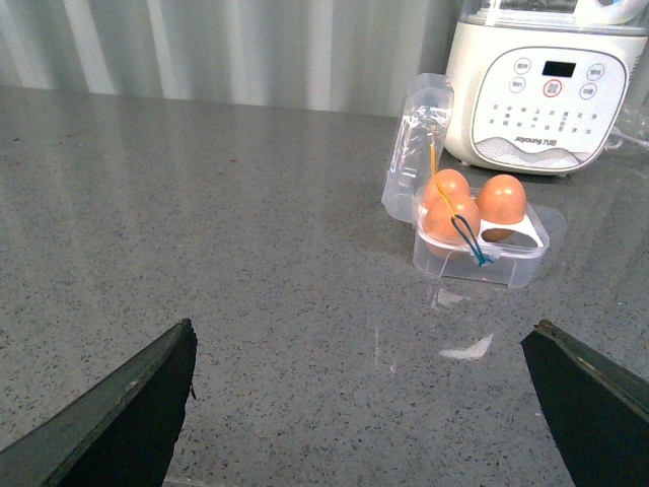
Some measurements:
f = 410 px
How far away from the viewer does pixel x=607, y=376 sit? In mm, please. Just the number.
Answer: 77
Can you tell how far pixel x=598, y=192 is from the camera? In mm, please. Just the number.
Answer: 488
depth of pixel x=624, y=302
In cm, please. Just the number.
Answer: 30.8
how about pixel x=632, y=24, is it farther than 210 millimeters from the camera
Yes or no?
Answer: Yes.
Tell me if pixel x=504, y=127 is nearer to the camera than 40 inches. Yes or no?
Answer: Yes.
